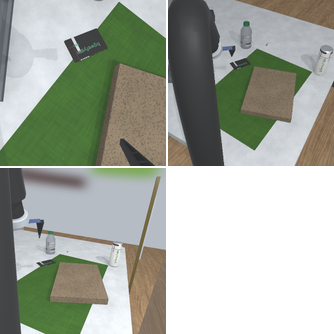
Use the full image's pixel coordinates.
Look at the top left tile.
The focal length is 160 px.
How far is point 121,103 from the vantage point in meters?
0.32

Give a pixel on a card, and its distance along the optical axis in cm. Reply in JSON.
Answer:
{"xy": [85, 45], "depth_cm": 35.0}

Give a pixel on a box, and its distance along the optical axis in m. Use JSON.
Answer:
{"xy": [149, 119], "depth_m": 0.328}

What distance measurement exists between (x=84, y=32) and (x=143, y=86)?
168 mm

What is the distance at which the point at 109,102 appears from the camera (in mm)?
327

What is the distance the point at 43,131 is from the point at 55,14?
0.824ft

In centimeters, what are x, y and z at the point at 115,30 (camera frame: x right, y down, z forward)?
(7.4, -12.2, 38.1)

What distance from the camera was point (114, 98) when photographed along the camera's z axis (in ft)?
1.04

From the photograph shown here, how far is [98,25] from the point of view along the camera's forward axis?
0.37m

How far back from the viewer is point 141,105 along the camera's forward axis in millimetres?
330

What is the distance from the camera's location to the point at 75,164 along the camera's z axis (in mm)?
293

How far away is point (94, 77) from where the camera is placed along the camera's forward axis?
0.34m

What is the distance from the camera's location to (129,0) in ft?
1.36

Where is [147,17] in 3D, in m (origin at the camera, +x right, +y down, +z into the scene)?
(0.158, -0.161, 0.417)
